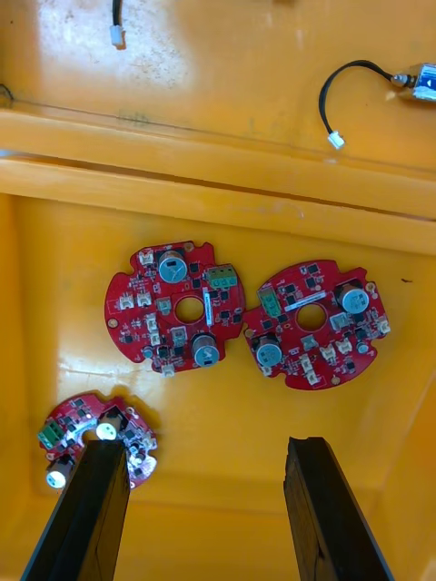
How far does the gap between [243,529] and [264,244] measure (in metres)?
0.256

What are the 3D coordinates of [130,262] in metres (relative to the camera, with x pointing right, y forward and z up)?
(-0.048, 0.218, 0.011)

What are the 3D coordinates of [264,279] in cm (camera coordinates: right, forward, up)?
(3.6, 23.5, 0.2)

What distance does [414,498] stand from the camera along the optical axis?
27.4 centimetres

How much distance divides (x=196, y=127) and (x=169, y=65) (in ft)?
0.111

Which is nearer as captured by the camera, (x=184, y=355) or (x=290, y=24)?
(x=290, y=24)

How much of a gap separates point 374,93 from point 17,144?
183mm

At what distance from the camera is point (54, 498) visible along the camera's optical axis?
0.305 meters

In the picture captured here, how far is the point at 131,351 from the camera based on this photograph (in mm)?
239

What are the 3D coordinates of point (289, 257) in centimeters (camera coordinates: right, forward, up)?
(5.1, 23.0, 1.6)

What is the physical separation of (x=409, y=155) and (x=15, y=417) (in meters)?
0.317

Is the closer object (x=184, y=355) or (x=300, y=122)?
(x=300, y=122)

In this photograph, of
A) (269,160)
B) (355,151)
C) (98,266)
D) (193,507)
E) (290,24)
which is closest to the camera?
(269,160)

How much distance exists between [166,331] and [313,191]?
0.438ft

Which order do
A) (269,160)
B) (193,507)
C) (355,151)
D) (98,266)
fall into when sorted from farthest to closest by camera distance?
(193,507), (98,266), (355,151), (269,160)

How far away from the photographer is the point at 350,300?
0.216 metres

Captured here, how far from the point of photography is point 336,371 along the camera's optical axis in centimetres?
24.5

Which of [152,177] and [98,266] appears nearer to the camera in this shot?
[152,177]

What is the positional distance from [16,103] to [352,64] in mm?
183

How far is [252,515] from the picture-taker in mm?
321

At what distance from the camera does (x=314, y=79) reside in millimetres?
192

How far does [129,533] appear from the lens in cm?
29.6

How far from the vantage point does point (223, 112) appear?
198mm
